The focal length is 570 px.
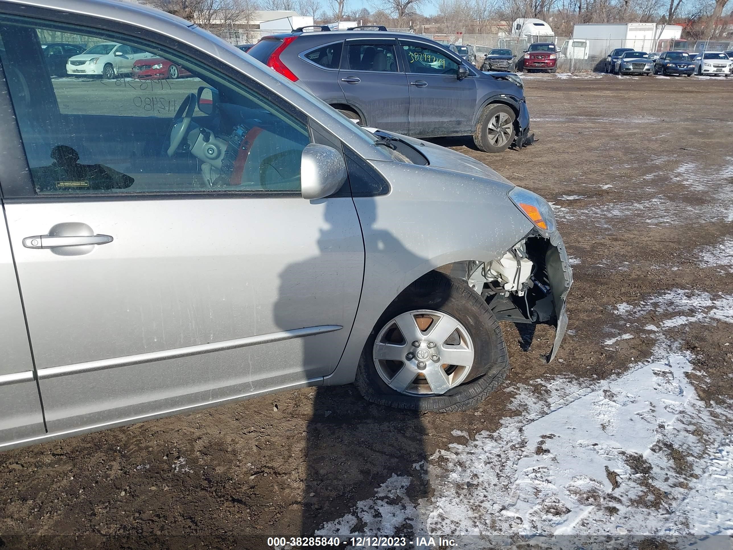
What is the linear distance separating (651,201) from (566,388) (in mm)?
4642

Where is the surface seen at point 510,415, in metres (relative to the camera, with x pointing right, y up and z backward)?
(0.76, -0.75, -3.04)

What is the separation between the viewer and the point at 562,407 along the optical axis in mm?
3107

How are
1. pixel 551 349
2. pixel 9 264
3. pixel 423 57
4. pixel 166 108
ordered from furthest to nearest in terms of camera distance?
pixel 423 57 → pixel 551 349 → pixel 166 108 → pixel 9 264

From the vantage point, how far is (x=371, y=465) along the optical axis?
8.76ft

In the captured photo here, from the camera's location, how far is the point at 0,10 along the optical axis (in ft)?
6.90

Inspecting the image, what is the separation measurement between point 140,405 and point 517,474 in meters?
1.70

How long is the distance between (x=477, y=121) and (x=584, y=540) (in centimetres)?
826

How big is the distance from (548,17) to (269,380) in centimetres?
8295

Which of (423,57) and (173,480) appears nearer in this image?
(173,480)

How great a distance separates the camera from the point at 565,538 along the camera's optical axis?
2275mm

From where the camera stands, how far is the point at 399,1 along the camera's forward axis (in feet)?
203

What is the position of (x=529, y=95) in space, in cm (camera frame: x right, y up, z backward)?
(607, 669, -2125)

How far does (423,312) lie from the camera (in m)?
2.88

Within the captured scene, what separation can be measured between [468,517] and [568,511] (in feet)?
1.40

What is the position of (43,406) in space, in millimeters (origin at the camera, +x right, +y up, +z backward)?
(-1285, -525, -2273)

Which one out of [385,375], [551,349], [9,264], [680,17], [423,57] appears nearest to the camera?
[9,264]

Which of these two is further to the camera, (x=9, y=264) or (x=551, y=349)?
(x=551, y=349)

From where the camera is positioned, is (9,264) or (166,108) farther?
(166,108)

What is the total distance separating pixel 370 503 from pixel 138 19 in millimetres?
2220

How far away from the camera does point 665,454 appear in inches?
107

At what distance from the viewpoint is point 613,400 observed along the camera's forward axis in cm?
316

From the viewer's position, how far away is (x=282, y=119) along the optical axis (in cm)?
254
